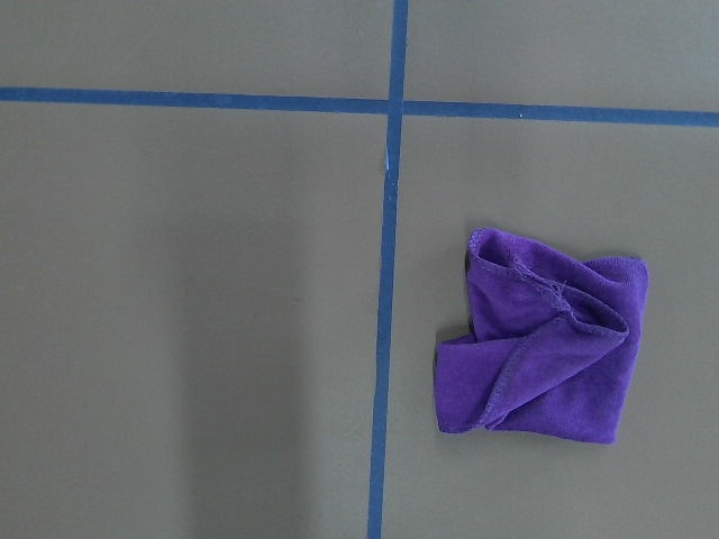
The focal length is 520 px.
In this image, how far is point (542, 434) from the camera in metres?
0.349

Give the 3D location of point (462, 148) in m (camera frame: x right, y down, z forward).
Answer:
(0.071, -0.083, 0.364)

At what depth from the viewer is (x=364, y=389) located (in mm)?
373

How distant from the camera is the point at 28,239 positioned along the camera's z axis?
1.229ft

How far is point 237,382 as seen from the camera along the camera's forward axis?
37.5 centimetres

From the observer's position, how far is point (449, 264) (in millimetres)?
369

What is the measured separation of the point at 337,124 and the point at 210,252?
5.04 inches

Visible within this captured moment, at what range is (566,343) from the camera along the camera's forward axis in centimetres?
32.8

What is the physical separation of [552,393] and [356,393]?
134mm

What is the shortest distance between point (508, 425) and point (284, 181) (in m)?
0.228

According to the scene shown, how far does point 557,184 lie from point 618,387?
14.3cm

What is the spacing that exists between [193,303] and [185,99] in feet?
0.476

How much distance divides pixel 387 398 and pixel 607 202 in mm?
208

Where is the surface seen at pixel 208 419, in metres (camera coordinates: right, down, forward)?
(-0.111, 0.110, 0.376)

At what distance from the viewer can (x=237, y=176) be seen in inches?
14.51

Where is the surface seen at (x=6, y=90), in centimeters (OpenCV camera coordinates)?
(-25.4, -12.7, 37.0)

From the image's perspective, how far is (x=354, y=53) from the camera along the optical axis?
0.363 m

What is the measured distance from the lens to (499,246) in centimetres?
35.1
